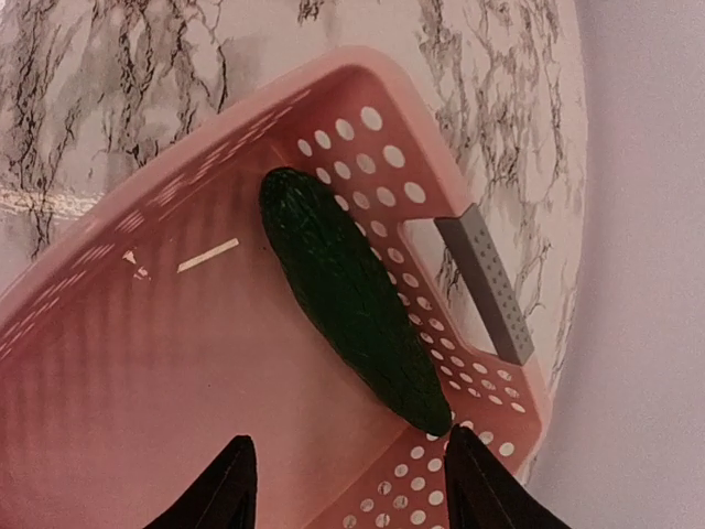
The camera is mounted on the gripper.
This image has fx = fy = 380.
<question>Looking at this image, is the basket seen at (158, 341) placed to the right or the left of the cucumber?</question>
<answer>left</answer>
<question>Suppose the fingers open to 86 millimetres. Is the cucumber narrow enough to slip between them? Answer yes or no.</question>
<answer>Yes</answer>
